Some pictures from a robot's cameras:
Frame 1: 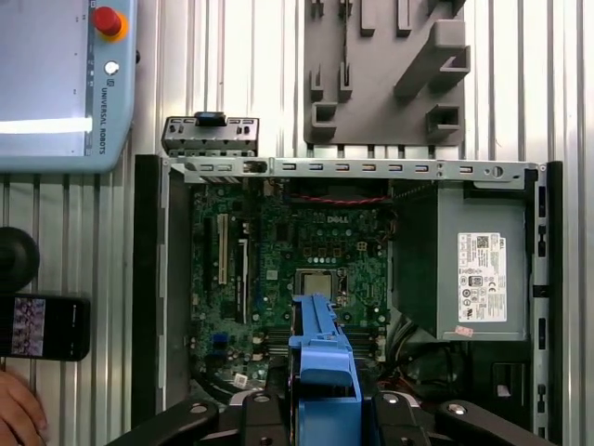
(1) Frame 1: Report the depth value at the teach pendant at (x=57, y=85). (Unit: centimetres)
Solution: 44 cm
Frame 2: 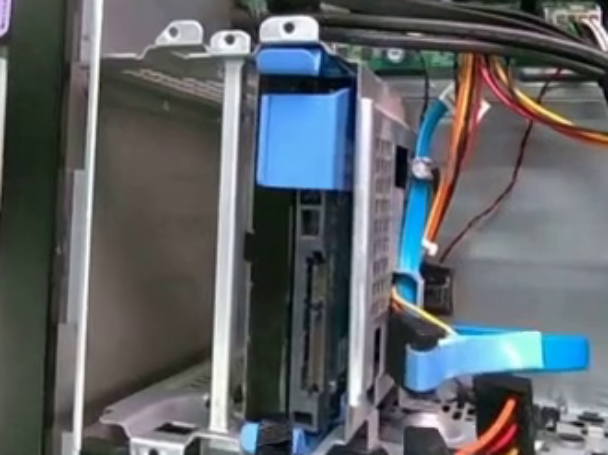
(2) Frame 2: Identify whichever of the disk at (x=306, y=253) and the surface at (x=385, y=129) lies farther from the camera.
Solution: the surface at (x=385, y=129)
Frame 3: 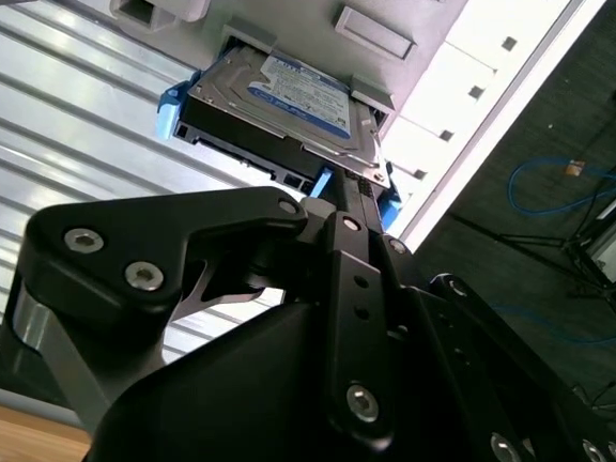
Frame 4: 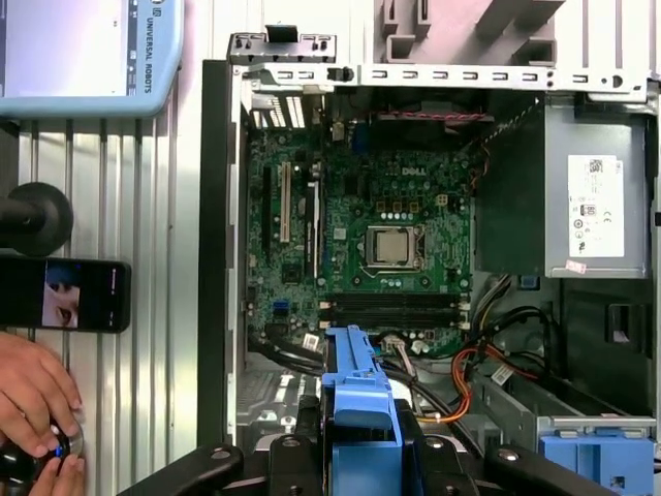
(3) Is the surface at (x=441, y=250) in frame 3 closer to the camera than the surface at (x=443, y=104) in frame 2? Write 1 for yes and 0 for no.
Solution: 0
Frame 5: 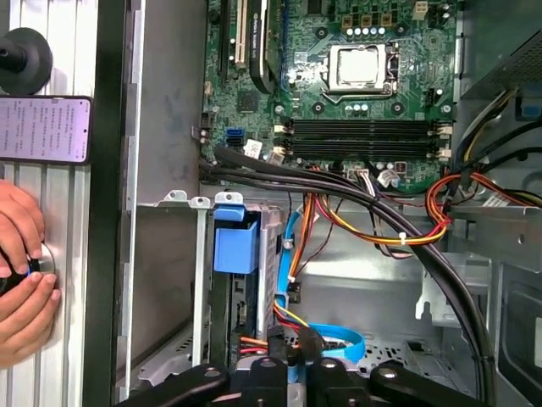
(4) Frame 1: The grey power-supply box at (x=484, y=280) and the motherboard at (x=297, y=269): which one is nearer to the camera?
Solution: the grey power-supply box
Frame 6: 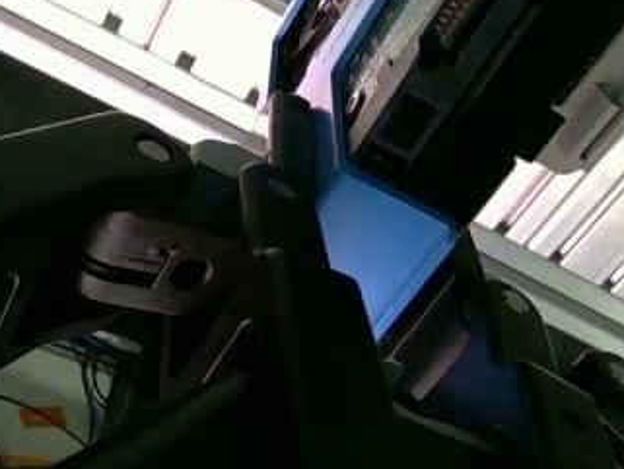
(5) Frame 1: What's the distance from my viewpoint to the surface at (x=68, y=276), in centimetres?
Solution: 47 cm
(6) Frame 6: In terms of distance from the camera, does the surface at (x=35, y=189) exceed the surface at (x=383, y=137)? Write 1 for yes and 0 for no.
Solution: 0
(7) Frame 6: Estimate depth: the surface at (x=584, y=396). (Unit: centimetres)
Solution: 10 cm
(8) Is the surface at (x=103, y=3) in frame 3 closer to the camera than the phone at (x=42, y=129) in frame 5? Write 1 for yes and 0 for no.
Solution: 1
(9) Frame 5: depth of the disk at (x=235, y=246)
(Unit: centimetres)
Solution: 20 cm
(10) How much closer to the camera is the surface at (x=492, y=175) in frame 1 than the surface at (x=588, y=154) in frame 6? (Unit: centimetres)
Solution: 8 cm
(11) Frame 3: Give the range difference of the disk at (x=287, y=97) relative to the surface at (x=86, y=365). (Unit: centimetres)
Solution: 16 cm
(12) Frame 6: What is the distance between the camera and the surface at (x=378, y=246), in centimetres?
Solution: 13 cm
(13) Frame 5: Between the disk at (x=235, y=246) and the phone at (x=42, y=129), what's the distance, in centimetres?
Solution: 34 cm
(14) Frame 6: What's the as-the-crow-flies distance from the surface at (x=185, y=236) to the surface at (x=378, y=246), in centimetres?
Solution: 4 cm
